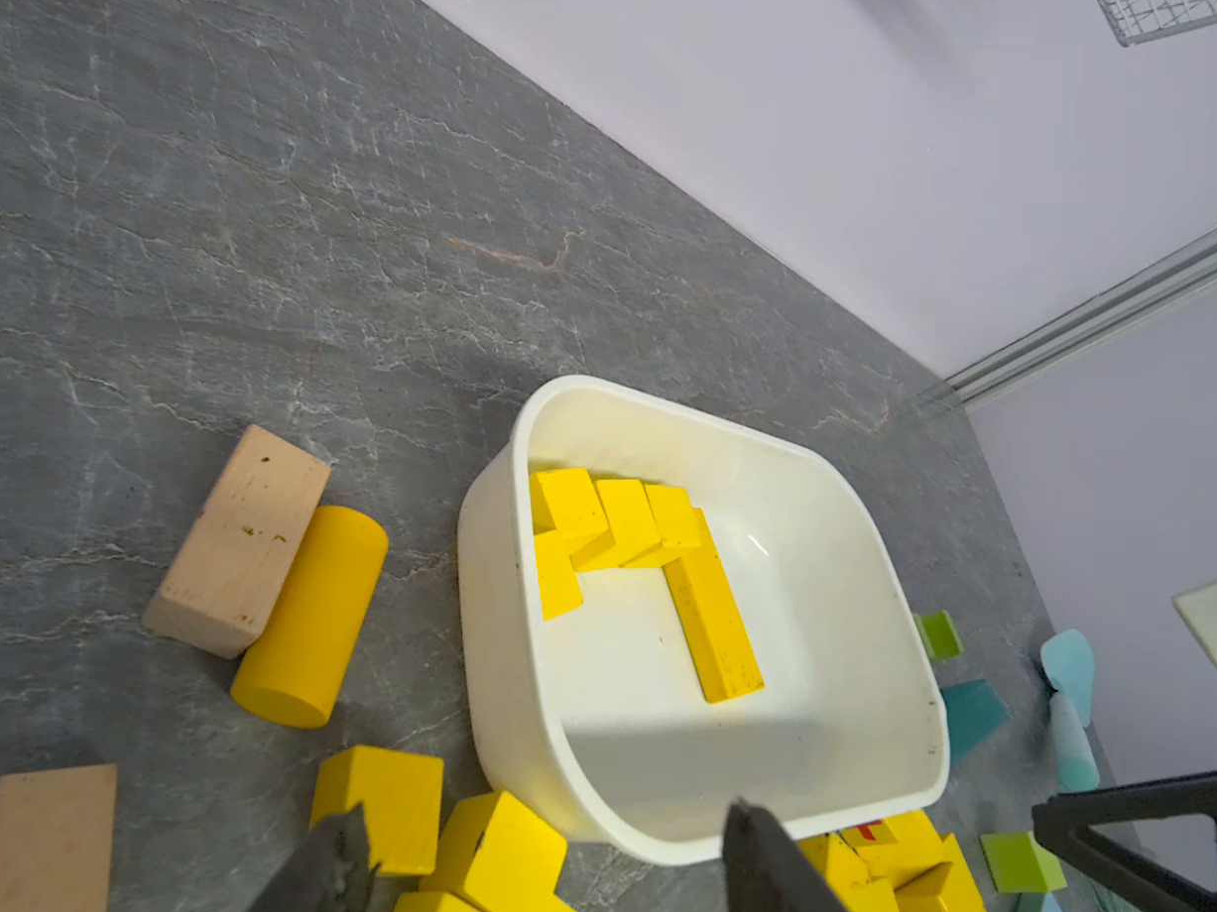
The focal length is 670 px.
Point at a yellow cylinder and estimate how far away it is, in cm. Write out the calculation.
Pixel: (295, 664)
Opposite edges: (276, 601), (359, 633)
Size in the image = sqrt((359 - 276)^2 + (633 - 601)^2) = 89 px
Actual size ≈ 2.6 cm
Depth = focal length * actual size / size in the image = 670 * 2.6 / 89 = 19.6 cm
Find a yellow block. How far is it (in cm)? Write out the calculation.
Pixel: (387, 780)
Opposite edges: (313, 800), (439, 820)
Size in the image = sqrt((439 - 313)^2 + (820 - 800)^2) = 128 px
Actual size ≈ 3.8 cm
Depth = focal length * actual size / size in the image = 670 * 3.8 / 128 = 19.9 cm
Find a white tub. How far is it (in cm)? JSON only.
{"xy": [605, 742], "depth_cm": 28.2}
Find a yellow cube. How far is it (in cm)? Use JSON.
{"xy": [632, 536], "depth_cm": 30.2}
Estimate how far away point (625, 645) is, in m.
0.31
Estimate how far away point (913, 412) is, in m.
0.69
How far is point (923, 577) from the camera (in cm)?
54.2
